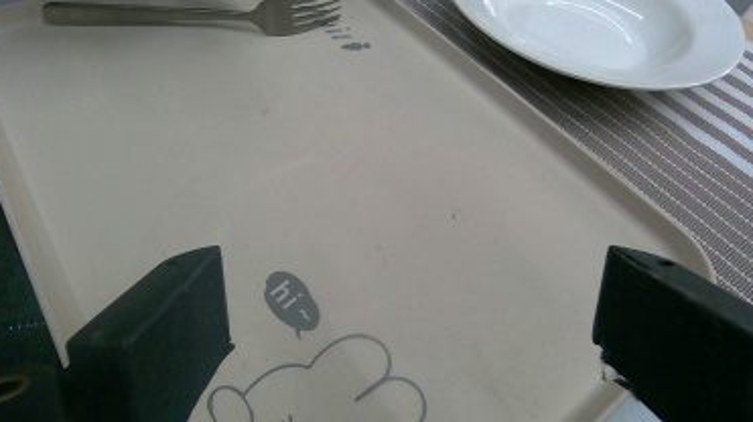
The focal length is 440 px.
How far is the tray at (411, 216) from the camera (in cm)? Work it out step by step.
Real span ≈ 31.6 cm
Edges: (20, 245), (692, 241)
Span in the image = √((692 - 20)² + (245 - 241)²) = 672 px
Distance from the camera = focal length × real span / span in the image = 440 × 31.6 / 672 = 20.7 cm
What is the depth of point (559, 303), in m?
0.206
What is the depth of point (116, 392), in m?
0.062
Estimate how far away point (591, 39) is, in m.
0.326
